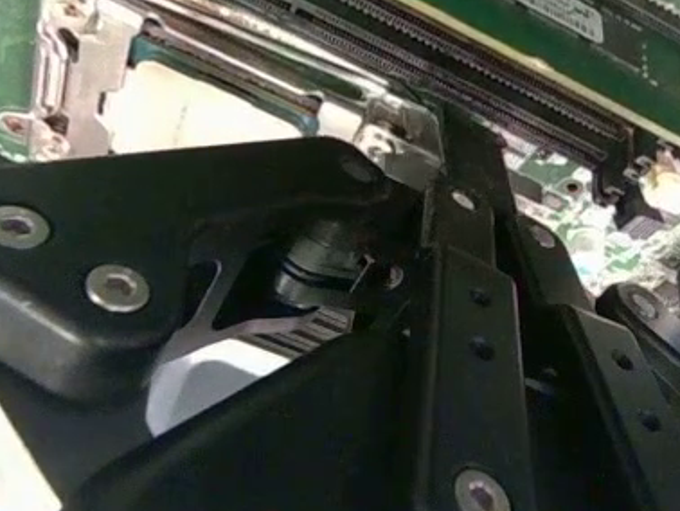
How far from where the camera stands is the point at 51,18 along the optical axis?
15.1cm

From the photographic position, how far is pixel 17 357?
75mm

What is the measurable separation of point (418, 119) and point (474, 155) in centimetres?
1.6

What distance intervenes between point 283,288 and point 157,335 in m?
0.041

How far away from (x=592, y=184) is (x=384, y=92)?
4.8 cm

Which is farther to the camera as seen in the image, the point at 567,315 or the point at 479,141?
the point at 479,141

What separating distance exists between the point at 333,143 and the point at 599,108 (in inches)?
2.12

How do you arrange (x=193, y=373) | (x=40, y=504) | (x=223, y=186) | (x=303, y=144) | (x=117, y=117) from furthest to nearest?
1. (x=193, y=373)
2. (x=117, y=117)
3. (x=303, y=144)
4. (x=223, y=186)
5. (x=40, y=504)

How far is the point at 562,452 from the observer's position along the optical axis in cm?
8.6

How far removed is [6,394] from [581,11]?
9.6 centimetres

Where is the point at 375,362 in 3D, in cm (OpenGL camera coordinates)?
(0.4, -1.3, -8.7)

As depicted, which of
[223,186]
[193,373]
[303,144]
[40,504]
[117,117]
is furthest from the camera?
[193,373]

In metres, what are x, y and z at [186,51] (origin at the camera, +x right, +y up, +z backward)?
(-0.033, 0.044, -0.153)

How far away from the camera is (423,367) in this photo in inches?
3.12

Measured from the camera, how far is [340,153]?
124 mm

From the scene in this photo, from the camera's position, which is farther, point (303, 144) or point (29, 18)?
point (29, 18)

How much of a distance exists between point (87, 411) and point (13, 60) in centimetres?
12.5

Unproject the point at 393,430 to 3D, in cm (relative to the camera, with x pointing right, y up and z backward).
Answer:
(0.6, -1.9, -7.8)

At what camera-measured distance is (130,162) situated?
0.308ft

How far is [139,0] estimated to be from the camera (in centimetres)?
14.4

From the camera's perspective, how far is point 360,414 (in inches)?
3.13

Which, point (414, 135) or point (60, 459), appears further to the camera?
point (414, 135)

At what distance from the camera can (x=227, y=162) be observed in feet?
0.344
